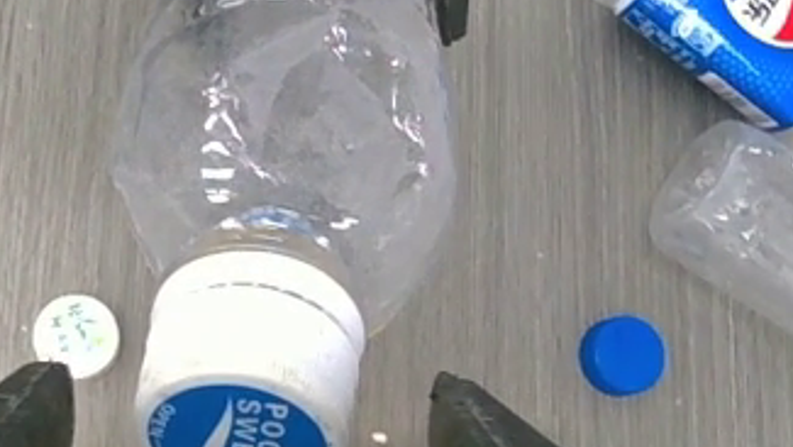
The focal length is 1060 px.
Prompt: Would the blue-and-white bottle cap at (254, 345) need a longer hook than the blue cap at (620, 345) to pull it in to the camera?
Response: No

Prompt: For a person facing the camera, which one is on their left, the blue cap at (620, 345) or the blue-and-white bottle cap at (254, 345)?
Response: The blue cap

Prompt: After mirroring the image horizontally, which of the two has the smaller x coordinate, the blue-and-white bottle cap at (254, 345) or the blue cap at (620, 345)?
Response: The blue cap

